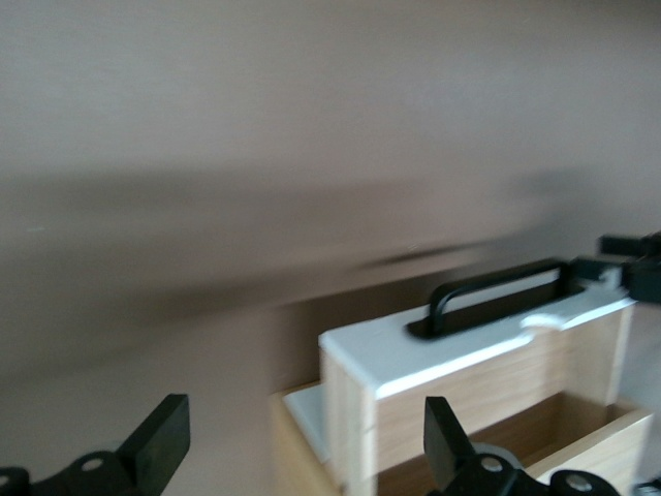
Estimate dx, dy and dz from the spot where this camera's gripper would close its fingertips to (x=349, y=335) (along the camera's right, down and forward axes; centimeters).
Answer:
(2.3, 0.4, 15.7)

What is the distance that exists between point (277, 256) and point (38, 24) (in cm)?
25.2

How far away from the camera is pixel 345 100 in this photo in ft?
1.281

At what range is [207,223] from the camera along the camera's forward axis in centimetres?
36.0

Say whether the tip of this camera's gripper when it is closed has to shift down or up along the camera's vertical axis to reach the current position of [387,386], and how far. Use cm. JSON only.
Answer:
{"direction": "down", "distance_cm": 2.5}

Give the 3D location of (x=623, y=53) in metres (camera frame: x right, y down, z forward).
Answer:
(0.419, -0.288, 0.575)

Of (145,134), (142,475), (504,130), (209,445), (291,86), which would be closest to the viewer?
(142,475)

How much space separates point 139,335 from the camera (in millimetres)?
360

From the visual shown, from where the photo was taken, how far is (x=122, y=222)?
327mm

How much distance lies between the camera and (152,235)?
0.341 meters

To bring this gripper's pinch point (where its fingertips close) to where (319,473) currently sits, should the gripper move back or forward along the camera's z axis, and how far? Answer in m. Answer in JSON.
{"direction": "forward", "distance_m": 0.180}

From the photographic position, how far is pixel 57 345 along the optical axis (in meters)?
0.330

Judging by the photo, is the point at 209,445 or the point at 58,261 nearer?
the point at 58,261

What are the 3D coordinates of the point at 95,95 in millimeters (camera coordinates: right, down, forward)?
(-177, -116, 294)

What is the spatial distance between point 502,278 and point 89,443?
40.0 cm

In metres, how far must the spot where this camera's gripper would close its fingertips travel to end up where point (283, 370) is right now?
0.293

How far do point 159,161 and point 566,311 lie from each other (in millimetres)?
367

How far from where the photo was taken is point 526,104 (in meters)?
0.512

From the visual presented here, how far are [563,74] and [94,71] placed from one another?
1.797 feet

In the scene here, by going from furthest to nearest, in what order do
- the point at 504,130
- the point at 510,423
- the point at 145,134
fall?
the point at 504,130 → the point at 510,423 → the point at 145,134

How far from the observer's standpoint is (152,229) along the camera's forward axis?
340mm

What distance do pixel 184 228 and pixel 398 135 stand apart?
240 mm

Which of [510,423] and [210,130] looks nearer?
[210,130]

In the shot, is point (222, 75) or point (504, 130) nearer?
point (222, 75)

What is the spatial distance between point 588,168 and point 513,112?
0.661 feet

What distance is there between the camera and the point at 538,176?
561 millimetres

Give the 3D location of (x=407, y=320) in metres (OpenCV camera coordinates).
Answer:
(0.063, 0.058, 0.340)
